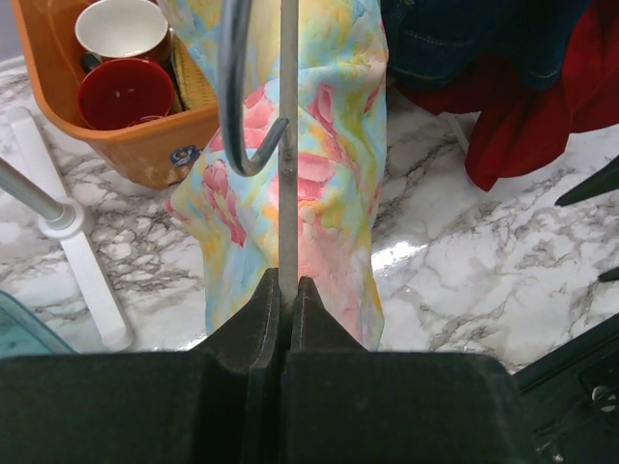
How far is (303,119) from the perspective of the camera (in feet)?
0.587

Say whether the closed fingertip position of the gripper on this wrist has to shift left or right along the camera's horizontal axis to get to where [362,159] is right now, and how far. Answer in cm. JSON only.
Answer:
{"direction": "right", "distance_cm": 3.6}

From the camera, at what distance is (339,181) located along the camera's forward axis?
18.5 centimetres

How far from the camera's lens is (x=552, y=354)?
0.494m

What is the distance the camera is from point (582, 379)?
482 millimetres

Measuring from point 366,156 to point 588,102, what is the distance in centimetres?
29.4

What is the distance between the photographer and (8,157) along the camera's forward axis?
0.524m

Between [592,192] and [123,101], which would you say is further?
[123,101]

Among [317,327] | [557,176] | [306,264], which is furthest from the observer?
[557,176]

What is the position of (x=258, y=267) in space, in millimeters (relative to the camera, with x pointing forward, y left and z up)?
(170, 24, -14)

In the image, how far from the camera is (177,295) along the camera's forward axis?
48.2 cm

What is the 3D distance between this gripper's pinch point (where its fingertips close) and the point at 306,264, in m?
0.019

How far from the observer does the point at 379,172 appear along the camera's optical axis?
254mm

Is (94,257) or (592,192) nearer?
(592,192)

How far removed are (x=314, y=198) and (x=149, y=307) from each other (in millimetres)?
378

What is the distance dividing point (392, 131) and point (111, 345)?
479mm

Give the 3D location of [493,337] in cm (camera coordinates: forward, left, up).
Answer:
(49.3, -23.8, -13.3)

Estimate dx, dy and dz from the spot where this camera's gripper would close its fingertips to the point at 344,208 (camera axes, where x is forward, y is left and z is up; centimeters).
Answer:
(4.1, -2.3, 3.3)

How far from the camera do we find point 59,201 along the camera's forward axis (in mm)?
477

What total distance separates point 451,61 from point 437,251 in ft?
0.903

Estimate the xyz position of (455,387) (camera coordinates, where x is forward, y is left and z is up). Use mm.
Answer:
(32, -12, -13)

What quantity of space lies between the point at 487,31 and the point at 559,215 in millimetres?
375

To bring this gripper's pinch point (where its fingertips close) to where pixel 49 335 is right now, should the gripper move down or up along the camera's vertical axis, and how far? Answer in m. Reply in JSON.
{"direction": "down", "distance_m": 0.082}

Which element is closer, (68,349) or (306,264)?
(306,264)

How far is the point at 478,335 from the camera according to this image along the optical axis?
19.38 inches

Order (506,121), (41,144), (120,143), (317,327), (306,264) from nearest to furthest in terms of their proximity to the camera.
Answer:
(317,327)
(306,264)
(120,143)
(506,121)
(41,144)

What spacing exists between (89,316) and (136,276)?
72 millimetres
